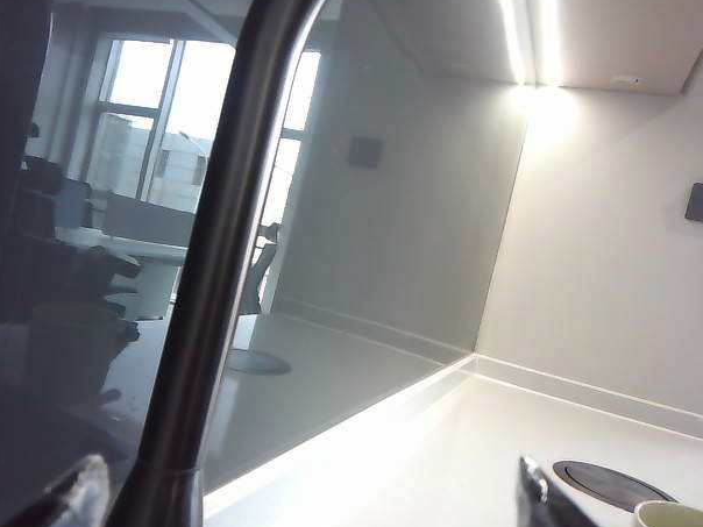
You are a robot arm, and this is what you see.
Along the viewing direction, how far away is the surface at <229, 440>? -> Roughly 39.2 centimetres from the viewpoint.
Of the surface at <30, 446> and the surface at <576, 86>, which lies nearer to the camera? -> That would be the surface at <30, 446>.
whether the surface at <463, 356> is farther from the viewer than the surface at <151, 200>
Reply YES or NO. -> YES
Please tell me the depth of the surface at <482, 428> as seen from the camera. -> Somewhere near 88.6 centimetres.
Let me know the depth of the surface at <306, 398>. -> Around 50.0 centimetres.
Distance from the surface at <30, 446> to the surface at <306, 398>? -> Around 28.2 centimetres.
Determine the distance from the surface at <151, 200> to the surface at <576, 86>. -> My estimate is 122.6 centimetres.
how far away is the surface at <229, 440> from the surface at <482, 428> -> The distance is about 60.1 centimetres.
